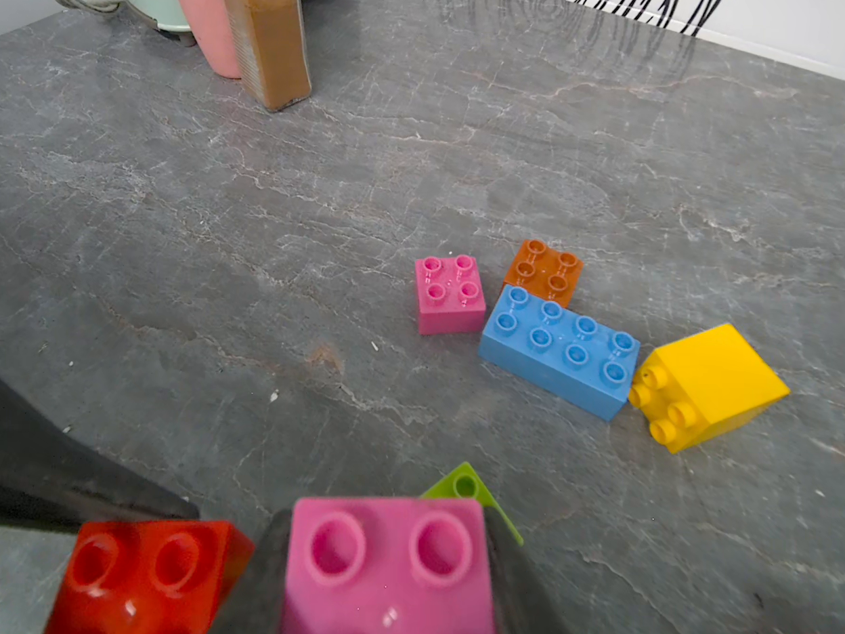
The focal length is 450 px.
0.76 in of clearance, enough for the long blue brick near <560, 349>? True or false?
False
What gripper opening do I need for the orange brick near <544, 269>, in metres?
Approximately 0.033 m
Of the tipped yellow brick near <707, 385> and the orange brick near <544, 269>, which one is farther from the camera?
The orange brick
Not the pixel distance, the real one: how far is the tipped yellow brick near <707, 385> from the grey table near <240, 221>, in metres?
Approximately 0.249 m
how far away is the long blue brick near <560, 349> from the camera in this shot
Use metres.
Approximately 0.202 m
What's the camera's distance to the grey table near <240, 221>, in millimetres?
Approximately 281 mm
